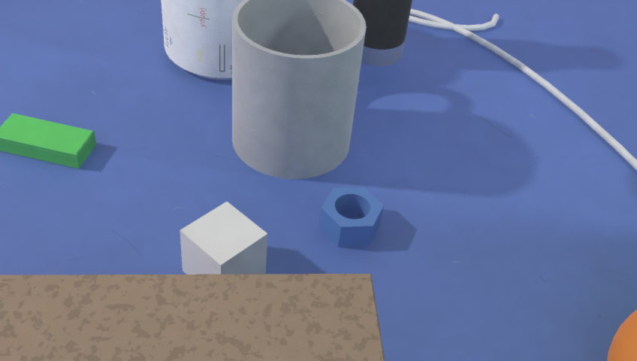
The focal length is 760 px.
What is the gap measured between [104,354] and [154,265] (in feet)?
0.43

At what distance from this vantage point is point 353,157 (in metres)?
0.50

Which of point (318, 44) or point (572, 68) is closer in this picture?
point (318, 44)

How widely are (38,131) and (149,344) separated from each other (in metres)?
0.23

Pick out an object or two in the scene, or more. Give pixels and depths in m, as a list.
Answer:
- block (223, 244): 0.388 m
- mug (291, 91): 0.430 m

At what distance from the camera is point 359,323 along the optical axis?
0.31 meters

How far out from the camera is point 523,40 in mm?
622

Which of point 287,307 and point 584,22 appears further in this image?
point 584,22

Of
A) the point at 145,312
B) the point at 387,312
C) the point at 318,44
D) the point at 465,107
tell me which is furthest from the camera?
the point at 465,107

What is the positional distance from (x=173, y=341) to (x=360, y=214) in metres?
0.18

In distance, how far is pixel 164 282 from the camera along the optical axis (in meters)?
0.32

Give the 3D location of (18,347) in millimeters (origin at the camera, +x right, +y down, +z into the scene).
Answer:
(-114, 63, 287)

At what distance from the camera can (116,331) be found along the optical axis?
0.29 metres

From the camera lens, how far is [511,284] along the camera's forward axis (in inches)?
16.78

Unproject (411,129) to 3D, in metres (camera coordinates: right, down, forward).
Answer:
(0.064, -0.035, 0.523)

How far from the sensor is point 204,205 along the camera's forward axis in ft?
1.49

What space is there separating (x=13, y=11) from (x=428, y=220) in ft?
1.21

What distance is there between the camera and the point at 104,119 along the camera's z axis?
1.654 ft
